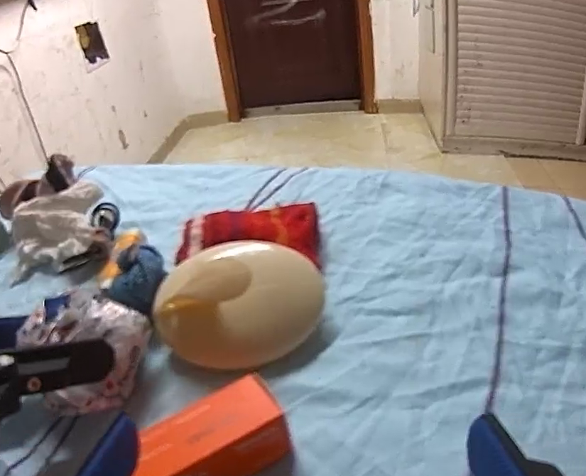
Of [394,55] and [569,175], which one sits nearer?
[569,175]

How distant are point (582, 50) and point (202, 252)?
2.17 meters

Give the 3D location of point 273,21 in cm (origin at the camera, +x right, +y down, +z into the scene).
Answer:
(-12.1, -129.2, 237.3)

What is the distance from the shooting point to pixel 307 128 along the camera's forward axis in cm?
241.9

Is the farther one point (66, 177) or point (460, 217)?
point (66, 177)

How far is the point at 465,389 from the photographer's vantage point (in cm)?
16.0

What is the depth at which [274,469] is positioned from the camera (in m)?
0.14

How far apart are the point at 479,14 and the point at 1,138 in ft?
6.19

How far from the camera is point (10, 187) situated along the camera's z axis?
0.31 meters

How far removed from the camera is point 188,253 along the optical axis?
0.714 ft

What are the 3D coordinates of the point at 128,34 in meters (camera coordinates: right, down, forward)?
(-0.824, -1.064, 1.954)

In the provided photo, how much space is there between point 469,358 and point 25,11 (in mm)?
1672

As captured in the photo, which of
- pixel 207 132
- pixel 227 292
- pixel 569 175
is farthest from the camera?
pixel 207 132

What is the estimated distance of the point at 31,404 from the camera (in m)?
0.17

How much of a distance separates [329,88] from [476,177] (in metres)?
1.16

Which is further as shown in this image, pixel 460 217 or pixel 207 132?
pixel 207 132

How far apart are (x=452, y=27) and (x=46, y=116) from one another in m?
1.66

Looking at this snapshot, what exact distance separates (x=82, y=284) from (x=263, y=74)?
2532 mm

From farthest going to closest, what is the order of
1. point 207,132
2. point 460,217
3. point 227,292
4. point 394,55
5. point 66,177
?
point 207,132, point 394,55, point 66,177, point 460,217, point 227,292

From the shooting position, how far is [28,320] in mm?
172

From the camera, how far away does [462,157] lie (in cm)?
198.1

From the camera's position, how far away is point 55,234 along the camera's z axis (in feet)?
0.89

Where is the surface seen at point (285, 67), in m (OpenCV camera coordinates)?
(-0.046, -1.044, 2.536)
